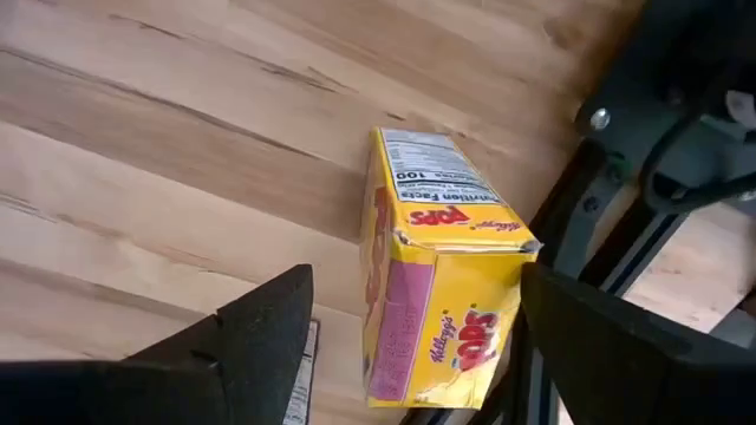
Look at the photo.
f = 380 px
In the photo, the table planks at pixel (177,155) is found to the left of the gripper.
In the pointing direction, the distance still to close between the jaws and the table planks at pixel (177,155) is 11.2 cm.
